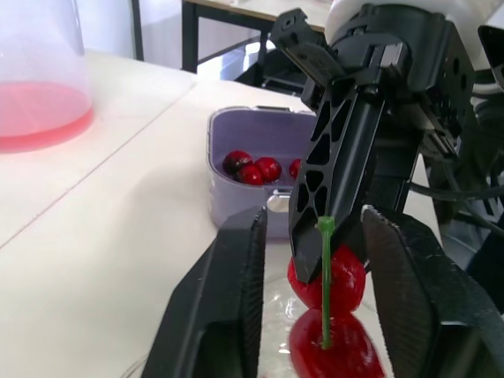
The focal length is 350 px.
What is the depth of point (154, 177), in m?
0.385
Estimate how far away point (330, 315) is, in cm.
10.4
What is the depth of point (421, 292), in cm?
6.0
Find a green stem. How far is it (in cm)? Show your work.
Position in the image: (325, 262)
Endpoints: (321, 345), (326, 215)
Span in pixels = √((326 − 321)² + (345 − 215)²) = 130 px
True span ≈ 3.8 cm
Depth = focal length × true span / span in pixels = 350 × 3.8 / 130 = 10.2 cm
